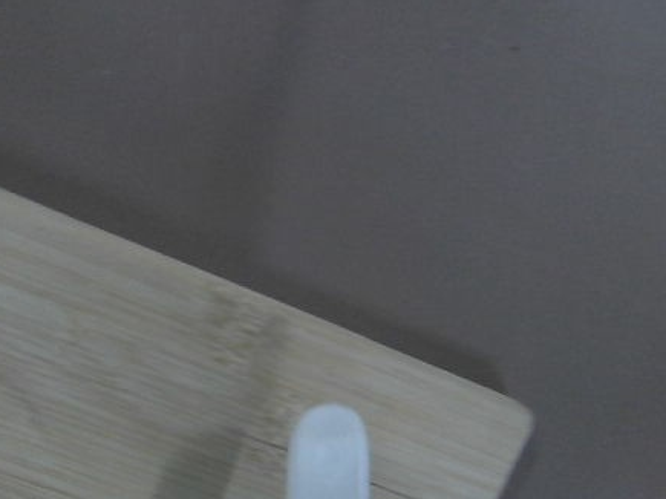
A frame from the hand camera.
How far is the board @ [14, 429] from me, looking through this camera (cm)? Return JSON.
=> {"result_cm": 17.1}
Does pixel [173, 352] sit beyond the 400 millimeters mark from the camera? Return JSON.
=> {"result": false}
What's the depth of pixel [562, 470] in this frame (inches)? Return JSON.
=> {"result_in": 8.3}
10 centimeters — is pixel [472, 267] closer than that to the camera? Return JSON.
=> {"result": false}
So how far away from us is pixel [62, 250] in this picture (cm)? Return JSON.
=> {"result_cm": 17.1}
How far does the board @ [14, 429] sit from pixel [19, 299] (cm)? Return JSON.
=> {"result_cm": 3.3}
